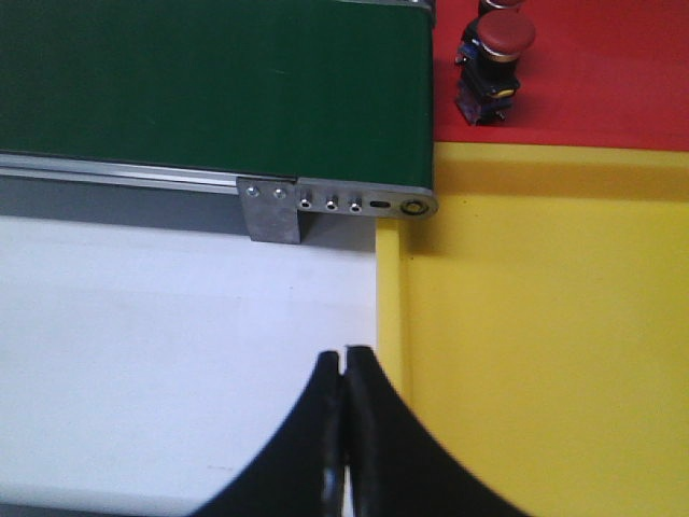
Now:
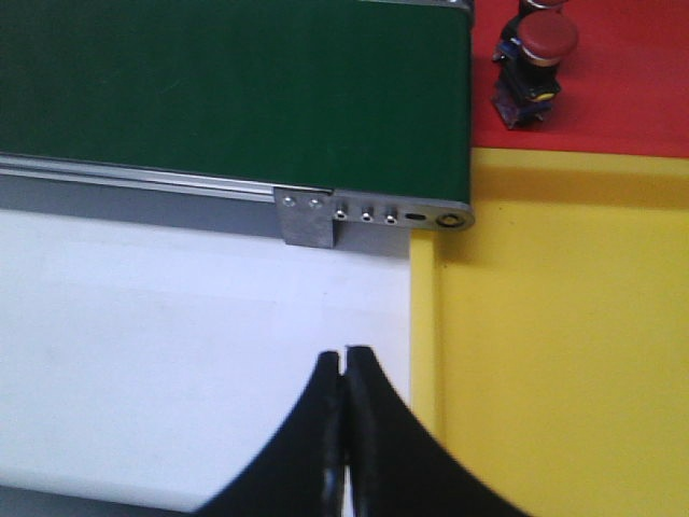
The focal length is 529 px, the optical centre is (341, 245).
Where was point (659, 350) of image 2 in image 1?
[623, 336]
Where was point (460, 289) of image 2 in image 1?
[427, 280]
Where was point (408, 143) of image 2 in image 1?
[371, 133]
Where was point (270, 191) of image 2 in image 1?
[234, 181]
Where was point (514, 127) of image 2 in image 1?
[476, 125]
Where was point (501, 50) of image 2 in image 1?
[462, 52]
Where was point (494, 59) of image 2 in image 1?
[456, 62]
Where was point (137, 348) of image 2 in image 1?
[96, 348]
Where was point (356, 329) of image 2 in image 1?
[323, 323]
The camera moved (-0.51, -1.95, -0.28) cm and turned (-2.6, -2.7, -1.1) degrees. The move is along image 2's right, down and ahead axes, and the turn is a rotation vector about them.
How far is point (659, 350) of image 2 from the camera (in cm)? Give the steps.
Same point in image 1: (623, 336)
Lens distortion: small
Without the rotation = (623, 336) rotated by (2.6, 2.7, 1.1) degrees = (652, 319)
Shift in y = 319 − 350 = -31 px
Pixels from centre = 319 − 245 = 74 px
Depth = (focal length × move down − pixels from centre × move ahead) ÷ shift = (529 × (-1.95) − 74 × (-0.28)) ÷ (-31) = (-1031.55 − (-20.72)) ÷ (-31) = -1010.83 ÷ (-31) = 32.6 cm
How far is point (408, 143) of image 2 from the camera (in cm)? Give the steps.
Same point in image 1: (371, 133)
Lens distortion: small
Without the rotation = (371, 133) rotated by (2.6, 2.7, 1.1) degrees = (399, 108)
Shift in y = 108 − 143 = -35 px
Pixels from centre = 108 − 245 = -137 px
Depth = (focal length × move down − pixels from centre × move ahead) ÷ shift = (529 × (-1.95) − (-137) × (-0.28)) ÷ (-35) = (-1031.55 − 38.36) ÷ (-35) = -1069.91 ÷ (-35) = 30.6 cm
